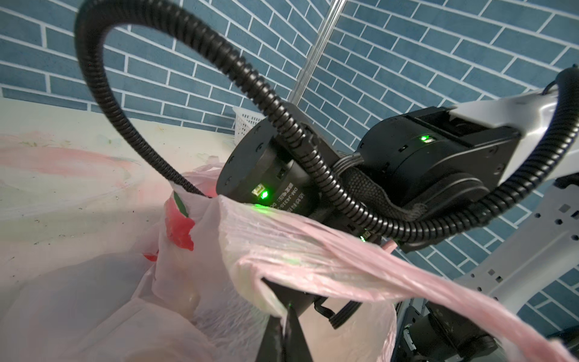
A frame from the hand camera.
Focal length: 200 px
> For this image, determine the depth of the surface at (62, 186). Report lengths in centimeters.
29.5 centimeters
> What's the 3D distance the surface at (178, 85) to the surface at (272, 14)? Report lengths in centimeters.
34.2 centimeters
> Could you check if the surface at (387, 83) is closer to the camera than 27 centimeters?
No
